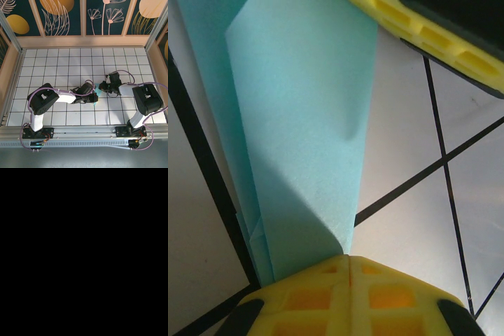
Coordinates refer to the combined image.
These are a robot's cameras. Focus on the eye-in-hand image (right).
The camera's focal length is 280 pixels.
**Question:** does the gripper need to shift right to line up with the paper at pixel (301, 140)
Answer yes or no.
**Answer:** no

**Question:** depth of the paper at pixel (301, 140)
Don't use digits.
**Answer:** eight centimetres

